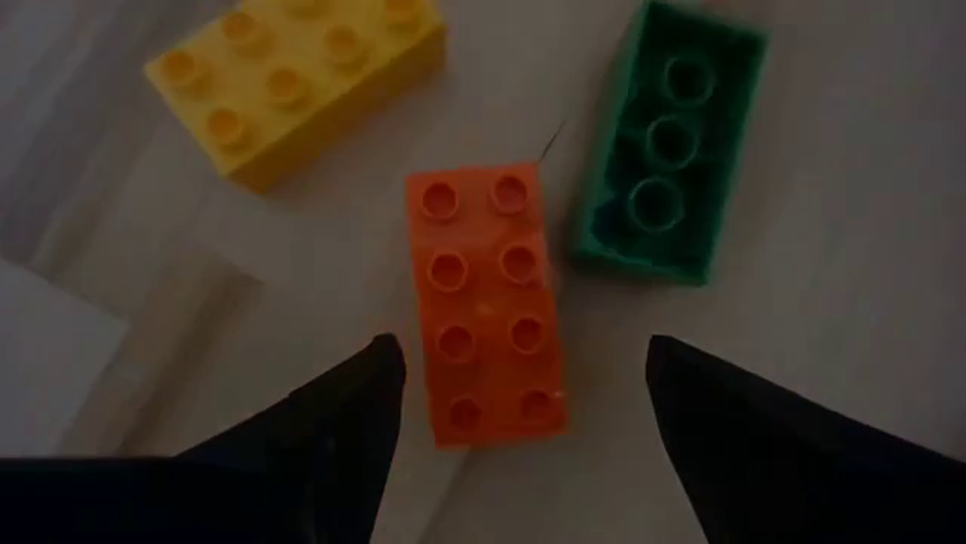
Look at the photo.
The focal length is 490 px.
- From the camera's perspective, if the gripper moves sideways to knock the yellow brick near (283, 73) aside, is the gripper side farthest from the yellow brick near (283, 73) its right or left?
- right
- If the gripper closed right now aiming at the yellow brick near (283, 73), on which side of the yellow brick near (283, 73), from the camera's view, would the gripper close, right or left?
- right
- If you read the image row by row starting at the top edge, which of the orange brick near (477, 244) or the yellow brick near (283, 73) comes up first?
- the yellow brick
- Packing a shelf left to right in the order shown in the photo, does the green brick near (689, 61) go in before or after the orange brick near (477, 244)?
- after
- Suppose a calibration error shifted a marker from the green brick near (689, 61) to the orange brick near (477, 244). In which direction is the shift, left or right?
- left
